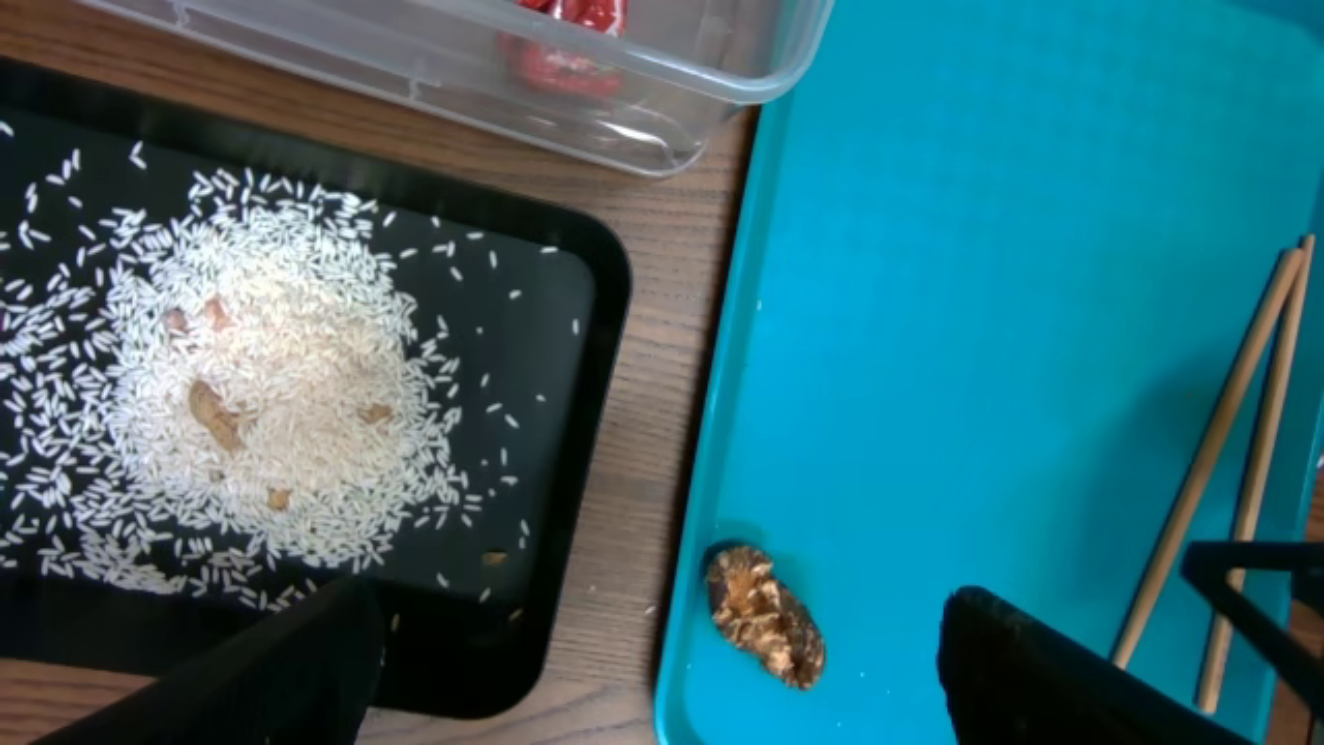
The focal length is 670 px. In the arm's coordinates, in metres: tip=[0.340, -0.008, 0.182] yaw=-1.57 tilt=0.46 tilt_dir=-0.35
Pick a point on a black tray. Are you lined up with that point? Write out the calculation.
Black tray: pixel (466, 652)
Spot straight below the gripper: (587, 446)
Error right in the image ≈ -0.048 m
Error up in the image ≈ -0.085 m
Image right, in the arm's axes = (cos(yaw), sin(yaw)) = (cos(-1.57), sin(-1.57)) = (0.001, -1.000)
Image up, in the arm's axes = (-sin(yaw), cos(yaw)) = (1.000, 0.001)
Move = error right · image right + error up · image up = -0.048 · (0.001, -1.000) + (-0.085) · (1.000, 0.001) = (-0.085, 0.048) m
Target = tip + move = (0.340, -0.008) + (-0.085, 0.048) = (0.255, 0.040) m
Length of the move = √((-0.085)² + 0.048²) = 0.098 m
Lined up (within 0.02 m)? 0.098 ≥ 0.02, so no
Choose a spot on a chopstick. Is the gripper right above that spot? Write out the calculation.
Chopstick: pixel (1285, 348)
Spot straight below the gripper: (587, 446)
Error right in the image ≈ 0.341 m
Error up in the image ≈ 0.045 m
Image right, in the arm's axes = (cos(yaw), sin(yaw)) = (cos(-1.57), sin(-1.57)) = (0.001, -1.000)
Image up, in the arm's axes = (-sin(yaw), cos(yaw)) = (1.000, 0.001)
Move = error right · image right + error up · image up = 0.341 · (0.001, -1.000) + 0.045 · (1.000, 0.001) = (0.045, -0.341) m
Target = tip + move = (0.340, -0.008) + (0.045, -0.341) = (0.385, -0.349) m
Length of the move = √(0.045² + (-0.341)²) = 0.344 m
Lined up (within 0.02 m)? 0.344 ≥ 0.02, so no
